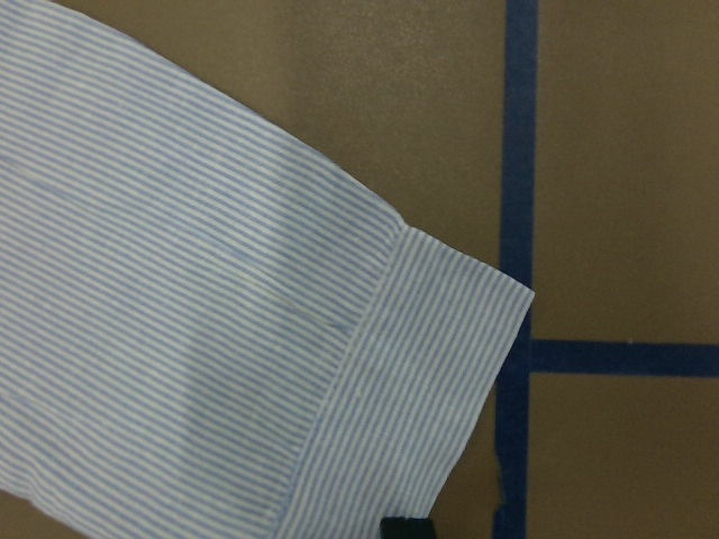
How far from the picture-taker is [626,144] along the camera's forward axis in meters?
0.158

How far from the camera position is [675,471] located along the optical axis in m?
0.154

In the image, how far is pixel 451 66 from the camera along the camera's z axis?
16.0 centimetres

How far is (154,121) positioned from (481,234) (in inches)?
4.22

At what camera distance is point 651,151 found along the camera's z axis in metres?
0.158

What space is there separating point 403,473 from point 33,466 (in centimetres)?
10.9

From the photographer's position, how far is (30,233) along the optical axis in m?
0.161

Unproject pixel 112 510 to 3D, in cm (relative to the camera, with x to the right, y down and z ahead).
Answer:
(-7.0, 6.9, 14.7)

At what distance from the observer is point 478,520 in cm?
15.5

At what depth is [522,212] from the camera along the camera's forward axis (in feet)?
0.518

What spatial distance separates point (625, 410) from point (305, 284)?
103 millimetres

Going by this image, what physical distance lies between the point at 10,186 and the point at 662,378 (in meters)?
0.209

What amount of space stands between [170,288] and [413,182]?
81 mm

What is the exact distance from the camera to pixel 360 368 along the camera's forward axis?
153 millimetres

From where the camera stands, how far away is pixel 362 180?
16.0 cm

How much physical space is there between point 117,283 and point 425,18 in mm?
125

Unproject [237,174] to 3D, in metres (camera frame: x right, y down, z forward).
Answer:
(-0.038, -0.029, 0.160)

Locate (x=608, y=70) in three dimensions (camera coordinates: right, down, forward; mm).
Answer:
(76, -61, 159)
